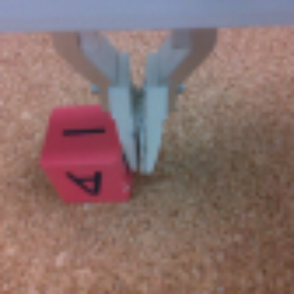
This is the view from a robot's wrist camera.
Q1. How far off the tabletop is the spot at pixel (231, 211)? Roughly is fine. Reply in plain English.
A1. It's 0in up.

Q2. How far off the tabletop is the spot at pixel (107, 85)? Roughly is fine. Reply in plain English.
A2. It's 1in up.

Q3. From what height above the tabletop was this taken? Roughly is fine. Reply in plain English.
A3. It's 6in up.

